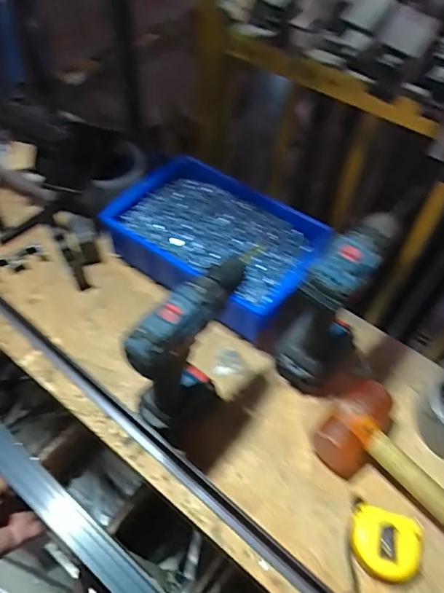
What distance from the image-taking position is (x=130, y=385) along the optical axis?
0.61 m

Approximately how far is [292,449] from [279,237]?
12.24 inches

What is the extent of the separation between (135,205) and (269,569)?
52.8 cm

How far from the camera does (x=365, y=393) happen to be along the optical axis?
1.804ft

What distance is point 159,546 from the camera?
1128 mm

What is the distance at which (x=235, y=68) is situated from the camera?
803mm

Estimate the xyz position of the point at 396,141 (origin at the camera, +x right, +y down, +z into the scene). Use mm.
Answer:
(324, -288, 844)

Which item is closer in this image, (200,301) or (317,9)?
(200,301)

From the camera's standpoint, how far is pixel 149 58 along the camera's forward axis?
117.3cm

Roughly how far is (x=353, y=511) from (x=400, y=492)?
0.07 m

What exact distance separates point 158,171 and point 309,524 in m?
0.55

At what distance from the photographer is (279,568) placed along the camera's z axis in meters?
0.49

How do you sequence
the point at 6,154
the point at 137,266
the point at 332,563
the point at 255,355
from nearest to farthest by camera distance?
the point at 332,563 < the point at 255,355 < the point at 137,266 < the point at 6,154

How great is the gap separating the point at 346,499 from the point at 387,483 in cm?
5.6

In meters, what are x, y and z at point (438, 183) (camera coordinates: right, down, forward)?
(0.324, -0.169, 0.679)

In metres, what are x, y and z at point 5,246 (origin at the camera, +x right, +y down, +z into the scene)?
(-0.353, -0.081, 0.741)

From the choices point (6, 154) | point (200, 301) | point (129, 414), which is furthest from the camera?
point (6, 154)

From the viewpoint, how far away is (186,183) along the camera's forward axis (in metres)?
0.76

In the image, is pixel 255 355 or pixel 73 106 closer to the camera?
pixel 255 355

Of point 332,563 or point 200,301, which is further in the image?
point 332,563

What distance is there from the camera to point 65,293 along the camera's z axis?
2.300ft

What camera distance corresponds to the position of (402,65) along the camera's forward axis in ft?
1.82

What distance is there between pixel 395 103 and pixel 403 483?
0.48 m
